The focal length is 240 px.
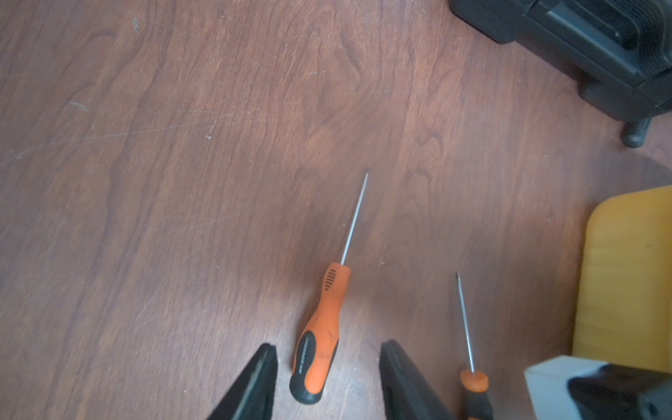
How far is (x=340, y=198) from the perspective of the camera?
18.0 centimetres

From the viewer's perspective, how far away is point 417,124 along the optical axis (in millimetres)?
198

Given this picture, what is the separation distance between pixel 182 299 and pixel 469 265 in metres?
0.219

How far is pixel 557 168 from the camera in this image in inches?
8.89

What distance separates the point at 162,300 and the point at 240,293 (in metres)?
0.048

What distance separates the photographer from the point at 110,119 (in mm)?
152

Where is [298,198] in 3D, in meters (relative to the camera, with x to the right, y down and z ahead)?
(-0.024, -0.011, 0.173)

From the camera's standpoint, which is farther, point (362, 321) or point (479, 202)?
point (479, 202)

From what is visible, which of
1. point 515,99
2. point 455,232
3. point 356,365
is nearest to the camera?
point 356,365

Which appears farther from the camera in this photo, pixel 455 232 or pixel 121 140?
pixel 455 232

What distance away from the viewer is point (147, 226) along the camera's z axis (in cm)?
15.2

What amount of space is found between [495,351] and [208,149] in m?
0.272

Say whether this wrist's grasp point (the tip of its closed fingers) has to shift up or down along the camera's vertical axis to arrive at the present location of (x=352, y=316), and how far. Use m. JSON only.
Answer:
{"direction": "down", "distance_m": 0.020}

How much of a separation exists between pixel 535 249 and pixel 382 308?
155 mm

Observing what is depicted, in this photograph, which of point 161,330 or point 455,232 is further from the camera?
point 455,232

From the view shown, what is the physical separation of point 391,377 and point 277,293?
0.342 feet

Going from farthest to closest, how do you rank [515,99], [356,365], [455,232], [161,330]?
[515,99] > [455,232] > [356,365] > [161,330]

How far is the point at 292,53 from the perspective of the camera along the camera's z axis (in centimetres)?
18.1

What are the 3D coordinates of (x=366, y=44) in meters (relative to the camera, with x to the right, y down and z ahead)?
(0.029, -0.132, 0.194)

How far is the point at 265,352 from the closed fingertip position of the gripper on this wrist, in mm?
27

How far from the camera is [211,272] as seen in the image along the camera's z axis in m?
0.158

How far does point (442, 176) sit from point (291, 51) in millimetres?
154

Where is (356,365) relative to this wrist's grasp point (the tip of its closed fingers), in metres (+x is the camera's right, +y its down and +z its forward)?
(0.019, 0.053, 0.078)

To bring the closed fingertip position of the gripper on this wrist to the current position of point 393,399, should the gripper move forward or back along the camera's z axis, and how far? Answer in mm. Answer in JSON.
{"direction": "back", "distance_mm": 19}

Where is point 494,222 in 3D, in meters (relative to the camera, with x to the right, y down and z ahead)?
(0.145, 0.006, 0.207)

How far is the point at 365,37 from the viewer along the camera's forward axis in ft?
0.638

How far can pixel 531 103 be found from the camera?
0.225m
